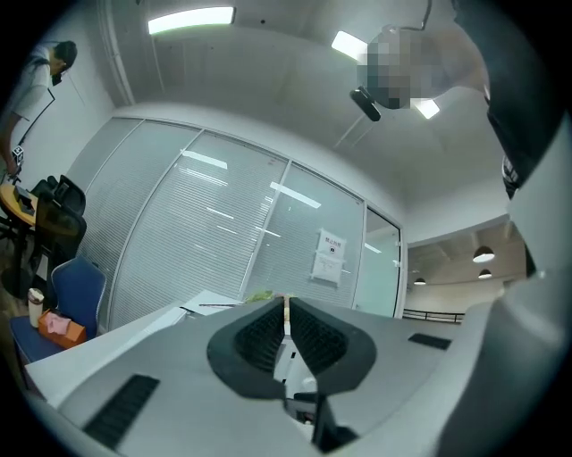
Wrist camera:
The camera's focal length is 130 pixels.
Taking depth into account, the surface at [289, 150] and the surface at [223, 170] are 2.8 ft apart.
The depth of the surface at [289, 150] is 5.2 ft.
In this image, the depth of the surface at [192, 220] is roughly 3.4 ft.
In this image, the depth of the surface at [234, 256] is roughly 3.5 ft.
Measured from the camera, the surface at [280, 157] is 4.9 ft away.
